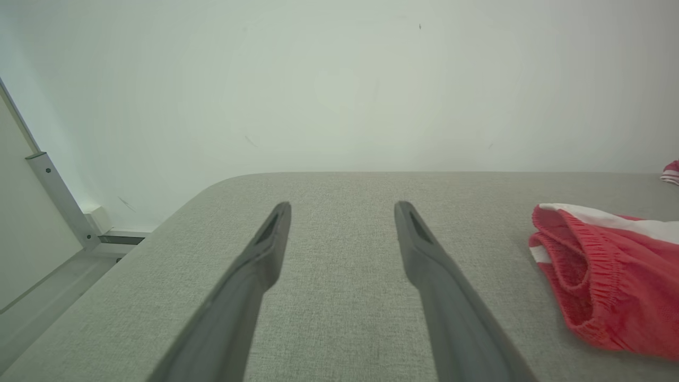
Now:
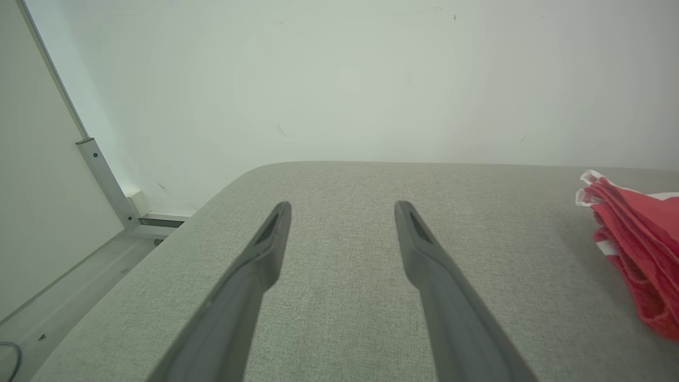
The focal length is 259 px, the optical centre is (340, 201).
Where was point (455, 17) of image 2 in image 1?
[418, 26]
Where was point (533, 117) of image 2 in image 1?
[497, 124]
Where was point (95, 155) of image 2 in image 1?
[48, 170]
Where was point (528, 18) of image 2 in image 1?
[488, 28]
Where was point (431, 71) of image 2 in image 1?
[397, 80]
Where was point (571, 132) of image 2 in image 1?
[533, 137]
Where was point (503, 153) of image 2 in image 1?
[471, 159]
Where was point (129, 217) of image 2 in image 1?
[88, 236]
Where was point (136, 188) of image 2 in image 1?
[95, 203]
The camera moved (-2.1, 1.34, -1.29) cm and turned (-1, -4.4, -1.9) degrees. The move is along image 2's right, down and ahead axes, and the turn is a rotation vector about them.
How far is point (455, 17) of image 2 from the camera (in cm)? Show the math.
In image 1: (418, 26)
Lens distortion: small
Without the rotation = (418, 26) rotated by (1, 4.4, 1.9) degrees = (448, 17)
Parallax in x = 448 − 455 = -7 px, too small to triangulate
Depth by eye ≈ 50.0 cm
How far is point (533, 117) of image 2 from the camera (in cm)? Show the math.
In image 1: (497, 124)
Lens distortion: small
Without the rotation = (497, 124) rotated by (1, 4.4, 1.9) degrees = (529, 121)
Parallax in x = 529 − 533 = -4 px, too small to triangulate
Depth by eye ≈ 56.1 cm
